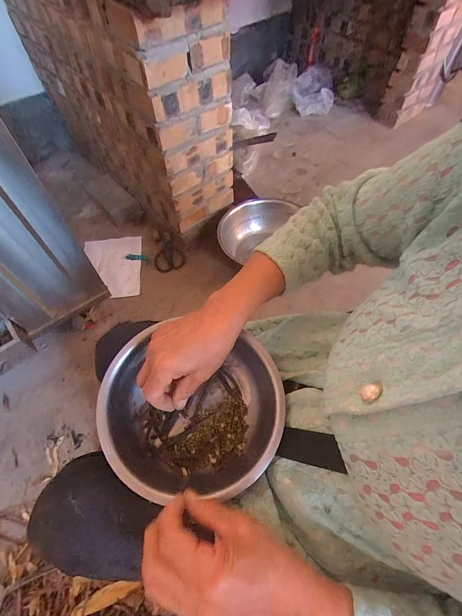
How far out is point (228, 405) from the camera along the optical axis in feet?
1.169

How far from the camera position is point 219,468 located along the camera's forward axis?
318 mm

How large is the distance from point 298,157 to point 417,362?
1.436 metres

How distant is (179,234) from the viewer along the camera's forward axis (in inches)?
41.37

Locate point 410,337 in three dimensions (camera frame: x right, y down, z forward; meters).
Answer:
(0.130, 0.025, 0.205)

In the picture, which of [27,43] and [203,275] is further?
[27,43]

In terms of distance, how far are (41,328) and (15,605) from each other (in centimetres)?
57.8

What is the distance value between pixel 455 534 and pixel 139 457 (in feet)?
0.977

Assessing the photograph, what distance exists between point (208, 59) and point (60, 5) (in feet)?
1.367

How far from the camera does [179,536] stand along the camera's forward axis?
7.64 inches

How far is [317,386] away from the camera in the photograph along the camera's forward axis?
30.1 centimetres

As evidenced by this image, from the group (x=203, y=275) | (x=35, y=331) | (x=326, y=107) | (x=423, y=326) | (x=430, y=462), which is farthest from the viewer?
(x=326, y=107)

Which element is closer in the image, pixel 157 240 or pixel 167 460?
pixel 167 460

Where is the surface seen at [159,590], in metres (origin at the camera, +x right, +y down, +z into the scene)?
(-0.051, 0.206, 0.181)

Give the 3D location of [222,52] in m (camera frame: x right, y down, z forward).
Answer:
(-0.019, -0.582, 0.756)

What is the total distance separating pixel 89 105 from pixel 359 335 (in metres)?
1.148

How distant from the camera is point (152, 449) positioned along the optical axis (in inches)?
12.88

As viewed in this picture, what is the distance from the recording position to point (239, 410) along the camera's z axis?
35.5 cm

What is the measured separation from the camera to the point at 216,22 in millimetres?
706

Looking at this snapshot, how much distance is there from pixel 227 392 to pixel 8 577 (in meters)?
0.636

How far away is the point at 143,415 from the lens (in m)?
0.342

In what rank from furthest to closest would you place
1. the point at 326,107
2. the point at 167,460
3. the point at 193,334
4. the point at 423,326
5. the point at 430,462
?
the point at 326,107, the point at 167,460, the point at 193,334, the point at 423,326, the point at 430,462
